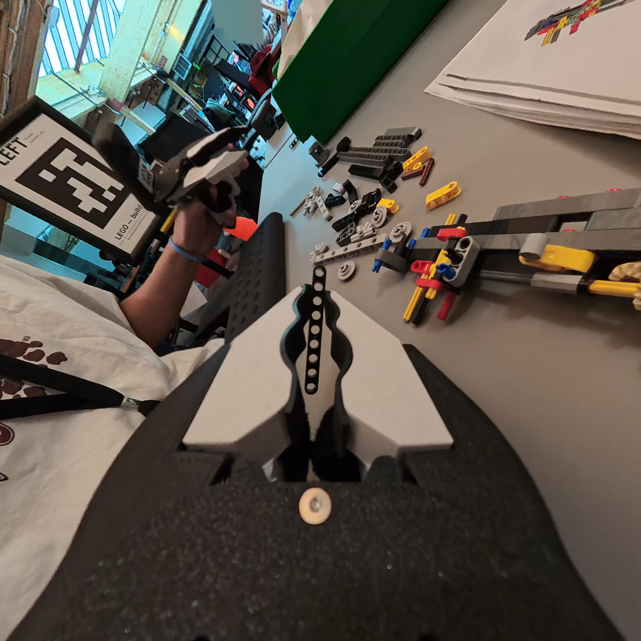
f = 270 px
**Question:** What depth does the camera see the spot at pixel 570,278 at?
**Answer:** 105 mm

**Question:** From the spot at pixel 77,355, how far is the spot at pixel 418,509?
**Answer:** 345 mm

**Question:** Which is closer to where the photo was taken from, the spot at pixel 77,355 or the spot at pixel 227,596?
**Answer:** The spot at pixel 227,596

